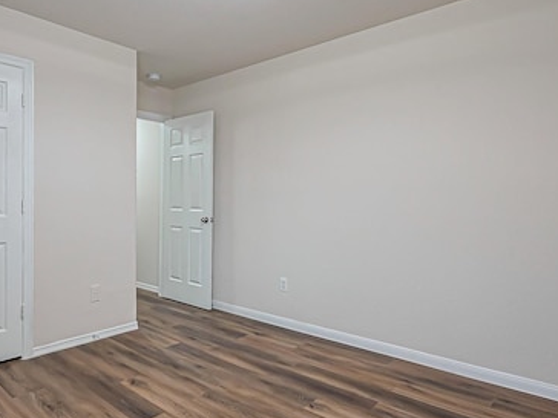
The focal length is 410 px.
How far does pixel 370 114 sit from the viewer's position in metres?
3.40

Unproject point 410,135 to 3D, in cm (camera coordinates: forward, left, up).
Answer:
(323, -94, 55)

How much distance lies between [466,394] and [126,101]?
3292 mm

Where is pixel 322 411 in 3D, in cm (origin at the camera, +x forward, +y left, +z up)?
(239, -22, -113)

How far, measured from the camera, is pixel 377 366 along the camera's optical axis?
309 cm

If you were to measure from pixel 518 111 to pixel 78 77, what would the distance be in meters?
3.12

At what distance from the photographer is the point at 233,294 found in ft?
13.9

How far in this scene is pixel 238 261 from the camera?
4227mm

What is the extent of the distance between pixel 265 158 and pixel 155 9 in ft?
5.66

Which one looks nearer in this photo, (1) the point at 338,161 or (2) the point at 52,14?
(2) the point at 52,14

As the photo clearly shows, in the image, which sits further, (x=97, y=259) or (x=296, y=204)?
(x=296, y=204)

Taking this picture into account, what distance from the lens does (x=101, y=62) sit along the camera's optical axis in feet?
10.5

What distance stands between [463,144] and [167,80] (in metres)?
3.02

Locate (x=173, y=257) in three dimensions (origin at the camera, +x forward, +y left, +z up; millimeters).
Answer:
(4625, 1246, -568)

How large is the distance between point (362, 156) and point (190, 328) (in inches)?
83.3

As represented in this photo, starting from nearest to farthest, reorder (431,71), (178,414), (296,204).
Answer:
(178,414) < (431,71) < (296,204)

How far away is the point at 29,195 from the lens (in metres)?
2.73

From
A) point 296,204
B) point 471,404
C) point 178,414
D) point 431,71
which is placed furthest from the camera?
point 296,204

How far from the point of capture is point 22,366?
261 centimetres

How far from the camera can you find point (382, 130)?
3344 mm

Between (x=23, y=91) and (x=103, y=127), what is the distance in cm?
69

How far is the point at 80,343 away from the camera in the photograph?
121 inches
